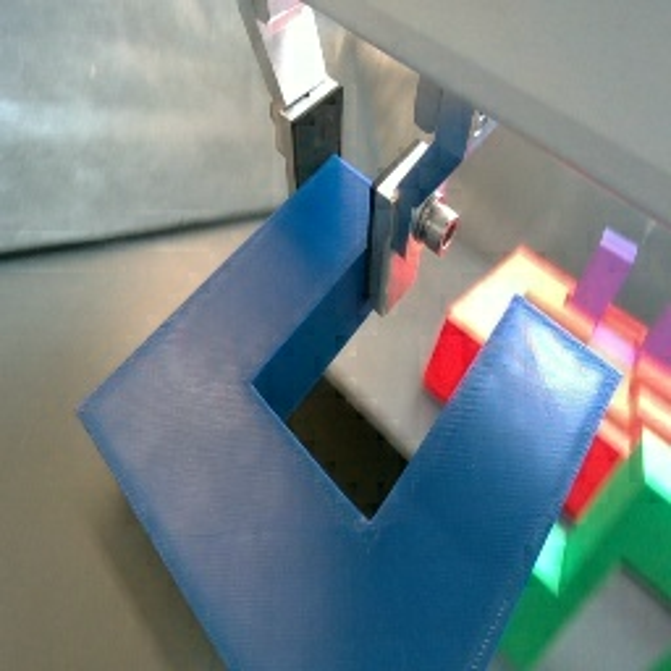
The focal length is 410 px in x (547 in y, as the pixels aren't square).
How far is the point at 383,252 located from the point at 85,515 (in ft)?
0.517

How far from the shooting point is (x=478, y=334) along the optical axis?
295mm

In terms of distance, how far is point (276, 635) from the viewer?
86mm

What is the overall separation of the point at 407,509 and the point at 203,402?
0.187 feet

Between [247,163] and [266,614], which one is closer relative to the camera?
[266,614]

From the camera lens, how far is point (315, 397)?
22.5cm

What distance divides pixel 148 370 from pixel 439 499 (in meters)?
0.082

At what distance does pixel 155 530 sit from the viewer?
0.097m

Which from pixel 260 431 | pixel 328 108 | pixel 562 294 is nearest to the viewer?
pixel 260 431

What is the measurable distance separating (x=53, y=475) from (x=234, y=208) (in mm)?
271

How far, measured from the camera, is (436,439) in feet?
0.335

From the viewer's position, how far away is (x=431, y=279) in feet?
1.577

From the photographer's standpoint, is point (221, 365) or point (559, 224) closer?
point (221, 365)

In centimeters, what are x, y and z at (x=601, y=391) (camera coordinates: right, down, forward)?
(7.1, 1.1, 10.5)

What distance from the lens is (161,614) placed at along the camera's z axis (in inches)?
6.45

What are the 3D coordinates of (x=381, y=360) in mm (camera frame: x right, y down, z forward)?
(44, 16, 337)

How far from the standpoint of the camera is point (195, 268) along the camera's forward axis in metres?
0.339

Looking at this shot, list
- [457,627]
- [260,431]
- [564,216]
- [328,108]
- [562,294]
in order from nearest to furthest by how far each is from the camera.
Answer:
[457,627], [260,431], [328,108], [562,294], [564,216]

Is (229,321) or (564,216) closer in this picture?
(229,321)

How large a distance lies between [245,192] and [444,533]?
1.252 feet

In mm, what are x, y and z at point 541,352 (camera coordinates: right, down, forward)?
(58, 4, 111)

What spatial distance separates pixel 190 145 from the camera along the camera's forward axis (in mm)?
386

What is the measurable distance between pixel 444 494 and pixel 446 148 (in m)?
0.074
